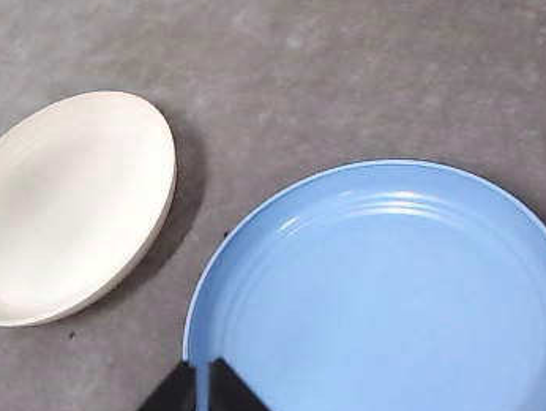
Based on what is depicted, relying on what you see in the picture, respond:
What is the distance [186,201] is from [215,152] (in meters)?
0.042

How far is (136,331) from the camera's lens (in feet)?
1.447

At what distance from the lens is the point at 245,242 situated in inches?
16.65

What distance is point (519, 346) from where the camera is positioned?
14.04 inches

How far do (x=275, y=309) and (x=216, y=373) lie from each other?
0.953 ft

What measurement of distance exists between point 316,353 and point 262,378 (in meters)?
0.032

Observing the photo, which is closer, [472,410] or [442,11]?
[472,410]

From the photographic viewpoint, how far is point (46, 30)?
2.209ft

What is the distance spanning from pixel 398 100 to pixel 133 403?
254 millimetres

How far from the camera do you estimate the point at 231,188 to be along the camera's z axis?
0.480m

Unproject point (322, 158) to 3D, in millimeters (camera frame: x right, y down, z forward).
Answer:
(32, -30, 468)

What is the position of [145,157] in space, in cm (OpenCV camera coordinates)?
(-9.0, -3.4, 50.1)

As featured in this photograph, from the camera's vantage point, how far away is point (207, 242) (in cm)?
46.1

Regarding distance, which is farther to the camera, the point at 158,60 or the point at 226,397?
the point at 158,60

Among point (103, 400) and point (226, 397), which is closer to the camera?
point (226, 397)

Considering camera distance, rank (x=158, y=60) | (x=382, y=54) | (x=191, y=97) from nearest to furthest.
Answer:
1. (x=382, y=54)
2. (x=191, y=97)
3. (x=158, y=60)

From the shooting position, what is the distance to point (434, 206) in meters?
0.406

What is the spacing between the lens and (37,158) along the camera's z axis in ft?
1.846

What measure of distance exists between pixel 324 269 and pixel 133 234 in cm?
13.7

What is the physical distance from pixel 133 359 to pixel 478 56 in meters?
0.290

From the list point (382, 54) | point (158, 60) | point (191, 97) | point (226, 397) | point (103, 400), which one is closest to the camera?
point (226, 397)

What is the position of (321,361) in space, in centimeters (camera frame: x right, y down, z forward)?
(2.5, 8.3, 38.3)

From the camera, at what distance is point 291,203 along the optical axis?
0.430 m
